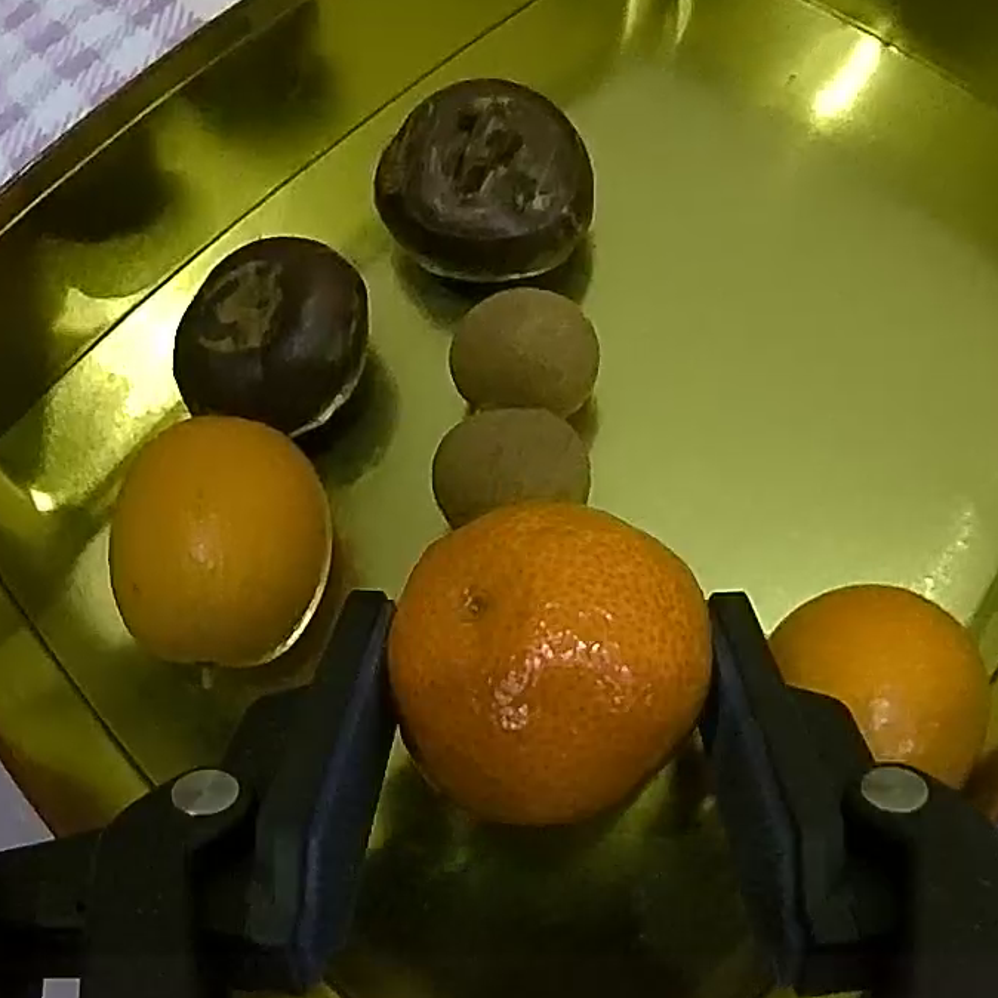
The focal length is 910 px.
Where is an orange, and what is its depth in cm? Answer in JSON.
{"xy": [553, 646], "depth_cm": 9.4}
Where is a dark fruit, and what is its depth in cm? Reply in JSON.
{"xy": [273, 332], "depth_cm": 14.7}
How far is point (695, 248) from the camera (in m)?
0.180
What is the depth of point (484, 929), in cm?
12.1
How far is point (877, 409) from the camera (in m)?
0.161
